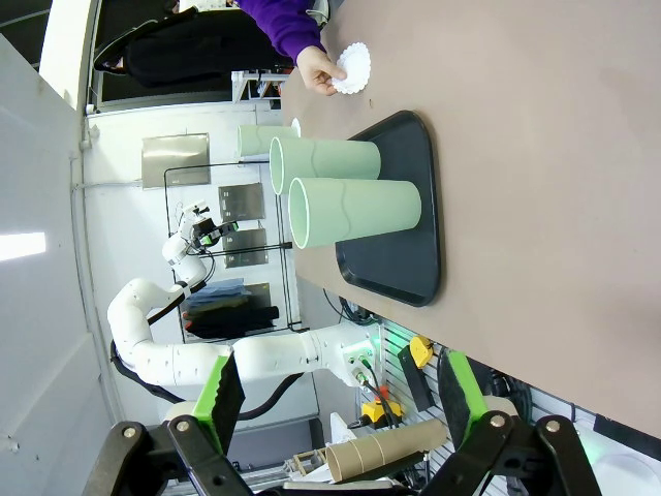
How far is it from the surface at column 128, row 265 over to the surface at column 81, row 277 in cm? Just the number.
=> 57
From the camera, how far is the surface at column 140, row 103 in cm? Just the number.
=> 365
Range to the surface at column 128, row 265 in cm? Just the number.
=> 370
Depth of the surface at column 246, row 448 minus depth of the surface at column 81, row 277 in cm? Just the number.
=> 142
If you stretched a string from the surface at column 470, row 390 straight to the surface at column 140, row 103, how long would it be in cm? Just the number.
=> 455
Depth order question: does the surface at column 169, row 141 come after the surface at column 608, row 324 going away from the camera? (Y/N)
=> Y
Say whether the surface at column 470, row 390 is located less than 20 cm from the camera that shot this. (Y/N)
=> Y
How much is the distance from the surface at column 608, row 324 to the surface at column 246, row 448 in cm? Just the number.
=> 539
